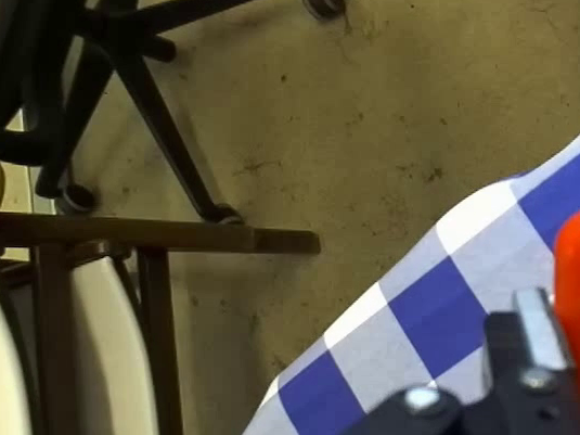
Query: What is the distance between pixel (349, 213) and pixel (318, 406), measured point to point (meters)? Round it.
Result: 1.0
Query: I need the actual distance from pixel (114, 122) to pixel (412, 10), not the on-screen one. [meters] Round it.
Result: 0.7
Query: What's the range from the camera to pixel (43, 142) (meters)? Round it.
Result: 1.2
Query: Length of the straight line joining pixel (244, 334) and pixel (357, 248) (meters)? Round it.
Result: 0.3
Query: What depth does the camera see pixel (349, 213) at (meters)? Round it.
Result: 1.4
